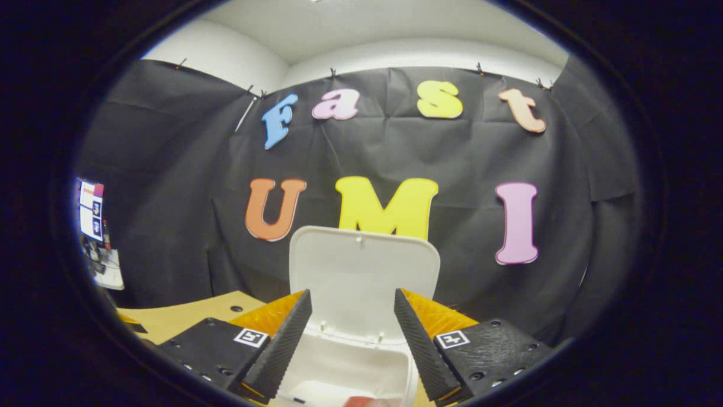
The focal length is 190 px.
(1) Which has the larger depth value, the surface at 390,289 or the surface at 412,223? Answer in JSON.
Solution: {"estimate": "surface at 412,223"}
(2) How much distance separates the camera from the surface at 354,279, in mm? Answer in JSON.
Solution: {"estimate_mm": 217}
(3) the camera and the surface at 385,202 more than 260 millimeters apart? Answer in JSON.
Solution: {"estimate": true}
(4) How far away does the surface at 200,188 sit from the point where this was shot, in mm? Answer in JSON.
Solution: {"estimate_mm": 724}
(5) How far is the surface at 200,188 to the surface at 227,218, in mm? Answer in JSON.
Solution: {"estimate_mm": 272}
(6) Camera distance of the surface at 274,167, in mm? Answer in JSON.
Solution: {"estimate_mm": 770}
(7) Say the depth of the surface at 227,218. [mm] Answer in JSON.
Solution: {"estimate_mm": 754}
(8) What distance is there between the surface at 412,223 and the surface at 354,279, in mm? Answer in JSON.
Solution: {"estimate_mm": 392}
